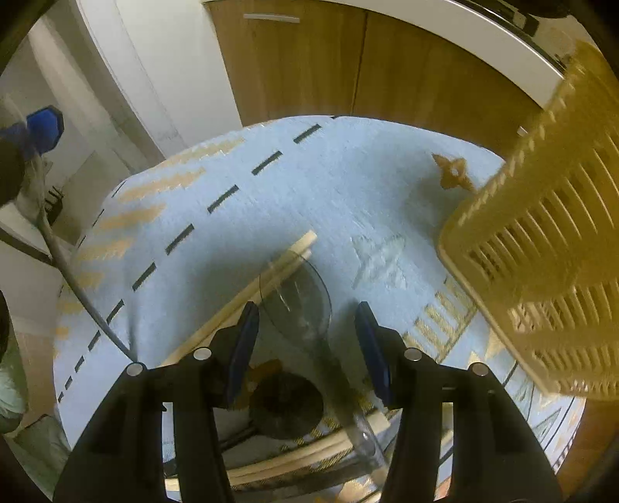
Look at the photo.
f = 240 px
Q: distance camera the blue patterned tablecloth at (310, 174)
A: ~157 millimetres
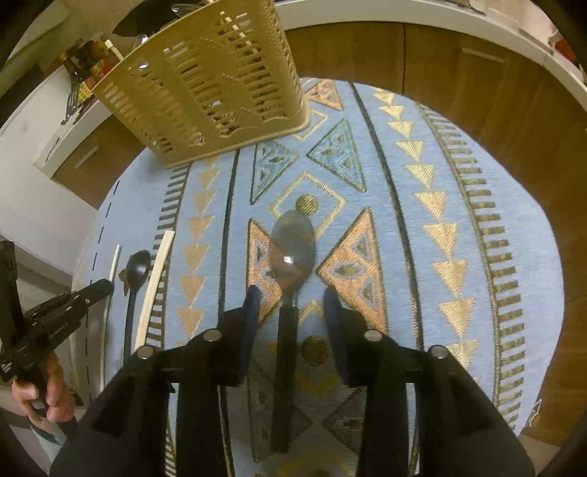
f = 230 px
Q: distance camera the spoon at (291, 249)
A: ~143 millimetres
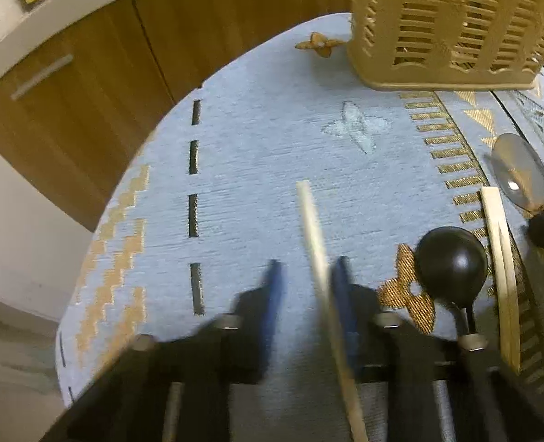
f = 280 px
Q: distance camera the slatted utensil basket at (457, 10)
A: ~105 millimetres
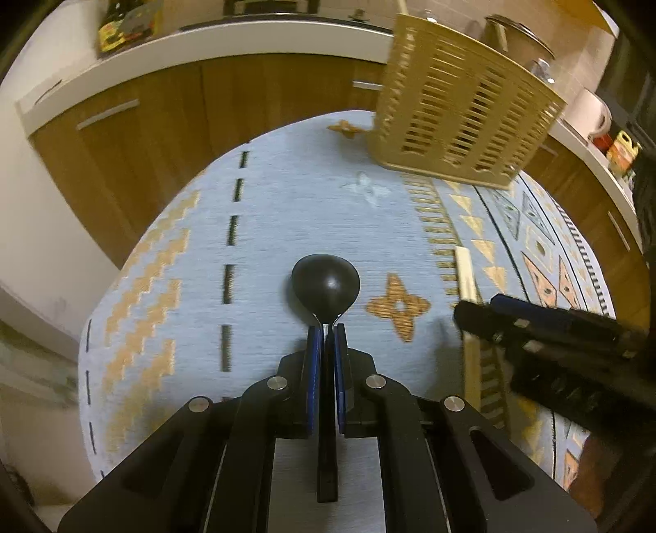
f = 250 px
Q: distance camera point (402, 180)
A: ~213 millimetres
